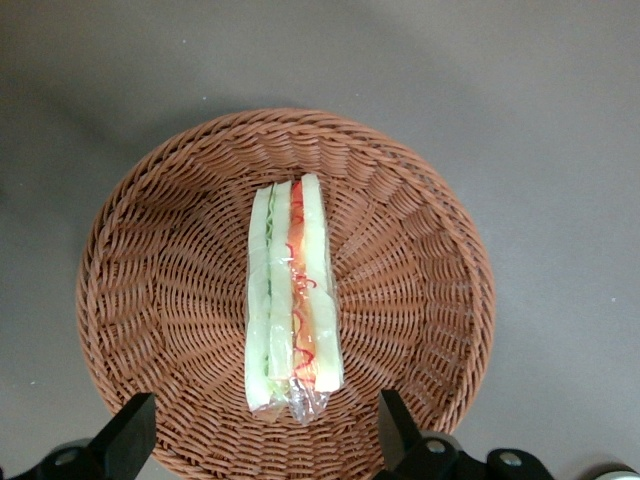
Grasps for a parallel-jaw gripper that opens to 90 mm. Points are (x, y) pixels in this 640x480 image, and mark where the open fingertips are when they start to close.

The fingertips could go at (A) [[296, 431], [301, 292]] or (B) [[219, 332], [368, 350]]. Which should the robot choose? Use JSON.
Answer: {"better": "B", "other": "slips"}

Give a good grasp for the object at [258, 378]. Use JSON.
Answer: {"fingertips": [[236, 334], [353, 333]]}

